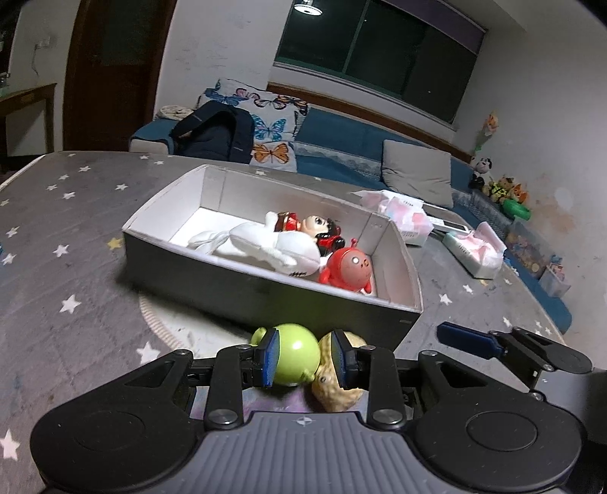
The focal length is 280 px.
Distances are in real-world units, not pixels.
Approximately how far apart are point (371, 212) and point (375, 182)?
1.58m

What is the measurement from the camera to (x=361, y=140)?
185.0 centimetres

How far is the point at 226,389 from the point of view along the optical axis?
73 millimetres

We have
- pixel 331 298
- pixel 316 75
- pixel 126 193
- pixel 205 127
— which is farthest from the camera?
pixel 316 75

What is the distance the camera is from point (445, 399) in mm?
63

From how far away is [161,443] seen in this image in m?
0.05

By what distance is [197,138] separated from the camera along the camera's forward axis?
113.1 cm

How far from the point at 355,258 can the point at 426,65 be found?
3.01 metres

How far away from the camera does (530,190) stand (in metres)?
1.67

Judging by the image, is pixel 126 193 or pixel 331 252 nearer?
pixel 331 252

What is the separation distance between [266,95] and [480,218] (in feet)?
6.07

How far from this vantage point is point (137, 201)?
0.37 metres

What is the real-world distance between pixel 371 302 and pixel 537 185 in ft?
7.72

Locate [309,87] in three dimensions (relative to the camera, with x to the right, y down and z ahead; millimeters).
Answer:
(30, -1496, 2014)

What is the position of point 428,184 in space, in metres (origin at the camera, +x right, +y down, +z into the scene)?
(0.900, -0.605, 1.873)

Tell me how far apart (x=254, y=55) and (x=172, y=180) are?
5.428 ft

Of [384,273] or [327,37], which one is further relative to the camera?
[327,37]

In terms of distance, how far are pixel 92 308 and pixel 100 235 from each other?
0.12m

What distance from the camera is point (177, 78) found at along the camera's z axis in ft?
4.82

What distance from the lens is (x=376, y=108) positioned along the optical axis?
2.21m

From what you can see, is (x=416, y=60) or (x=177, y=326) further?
(x=416, y=60)

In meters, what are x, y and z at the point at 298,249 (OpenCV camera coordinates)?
(-0.008, -0.018, 0.289)

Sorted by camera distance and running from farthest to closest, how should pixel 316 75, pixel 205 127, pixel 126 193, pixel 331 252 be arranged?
pixel 316 75 → pixel 205 127 → pixel 126 193 → pixel 331 252
